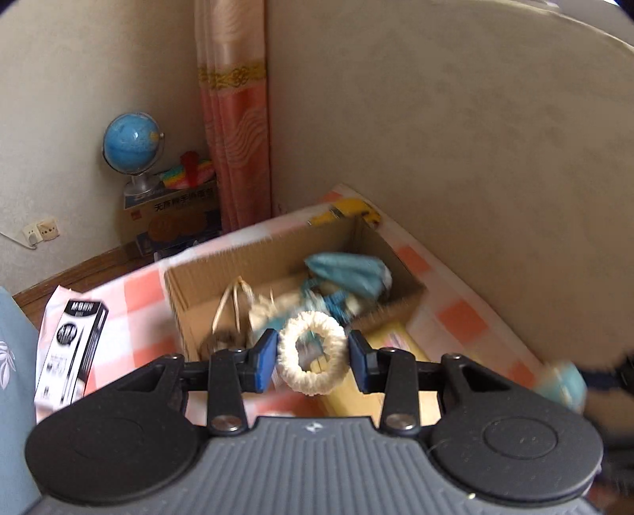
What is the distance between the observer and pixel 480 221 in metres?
0.321

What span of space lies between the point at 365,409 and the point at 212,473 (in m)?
0.171

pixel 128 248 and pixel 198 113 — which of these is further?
pixel 128 248

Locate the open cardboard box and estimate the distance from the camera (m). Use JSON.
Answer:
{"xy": [182, 293], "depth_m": 0.298}

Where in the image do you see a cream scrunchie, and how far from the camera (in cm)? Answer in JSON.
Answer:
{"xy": [333, 340], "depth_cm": 13.8}

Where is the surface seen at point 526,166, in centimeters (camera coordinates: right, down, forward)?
(22.4, -10.5, 23.9)

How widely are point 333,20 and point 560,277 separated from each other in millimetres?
515

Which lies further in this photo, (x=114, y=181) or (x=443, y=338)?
(x=114, y=181)

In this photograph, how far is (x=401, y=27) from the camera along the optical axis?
28.5 cm

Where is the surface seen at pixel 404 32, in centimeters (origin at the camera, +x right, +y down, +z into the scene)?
(12.1, -31.0, 28.7)

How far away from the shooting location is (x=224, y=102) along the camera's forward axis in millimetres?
619

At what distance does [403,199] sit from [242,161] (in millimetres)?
497

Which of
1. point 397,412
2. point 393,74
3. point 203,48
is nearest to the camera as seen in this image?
point 397,412

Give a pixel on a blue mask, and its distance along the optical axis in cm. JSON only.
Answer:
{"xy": [349, 273], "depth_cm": 30.4}

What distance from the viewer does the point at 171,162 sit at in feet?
3.313

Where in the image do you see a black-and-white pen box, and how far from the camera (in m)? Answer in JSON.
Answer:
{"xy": [71, 349], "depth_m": 0.247}

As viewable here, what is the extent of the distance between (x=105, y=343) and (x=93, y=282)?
101.8cm

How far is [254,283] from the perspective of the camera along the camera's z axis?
33.4cm

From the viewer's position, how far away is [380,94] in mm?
381

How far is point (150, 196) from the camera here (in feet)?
2.791

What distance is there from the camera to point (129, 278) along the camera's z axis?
350 mm
